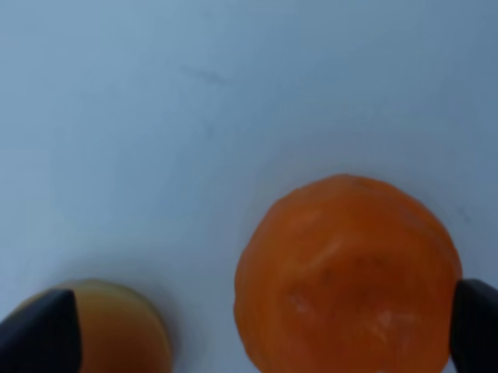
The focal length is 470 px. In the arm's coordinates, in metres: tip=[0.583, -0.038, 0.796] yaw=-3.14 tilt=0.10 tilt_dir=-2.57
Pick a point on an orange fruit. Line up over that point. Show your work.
Orange fruit: pixel (349, 272)
Going straight down, the gripper lands at: (256, 262)
Error right in the picture: about 0.024 m
Error up in the picture: about 0.005 m, ignoring height (the point only appears below the landing spot because of the viewpoint)
Picture right, in the arm's axes = (cos(yaw), sin(yaw)) = (cos(-3.14), sin(-3.14)) = (-1.000, -0.002)
Picture up, in the arm's axes = (-sin(yaw), cos(yaw)) = (0.002, -1.000)
Move = error right * picture right + error up * picture up = 0.024 * (-1.000, -0.002) + 0.005 * (0.002, -1.000) = (-0.024, -0.005) m
Goal = tip + move = (0.583, -0.038) + (-0.024, -0.005) = (0.559, -0.043) m
Length of the move = sqrt((-0.024)^2 + (-0.005)^2) = 0.025 m
Lined up to begin with (within 0.02 m)? 0.025 >= 0.02, so no
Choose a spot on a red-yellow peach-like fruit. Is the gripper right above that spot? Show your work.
Red-yellow peach-like fruit: pixel (110, 327)
Going straight down, the gripper lands at: (256, 262)
Error right in the picture: about -0.049 m
Error up in the picture: about -0.028 m
Picture right, in the arm's axes = (cos(yaw), sin(yaw)) = (cos(-3.14), sin(-3.14)) = (-1.000, -0.002)
Picture up, in the arm's axes = (-sin(yaw), cos(yaw)) = (0.002, -1.000)
Move = error right * picture right + error up * picture up = -0.049 * (-1.000, -0.002) + (-0.028) * (0.002, -1.000) = (0.049, 0.028) m
Goal = tip + move = (0.583, -0.038) + (0.049, 0.028) = (0.632, -0.010) m
Length of the move = sqrt(0.049^2 + 0.028^2) = 0.056 m
Lined up (within 0.02 m)? 0.056 >= 0.02, so no
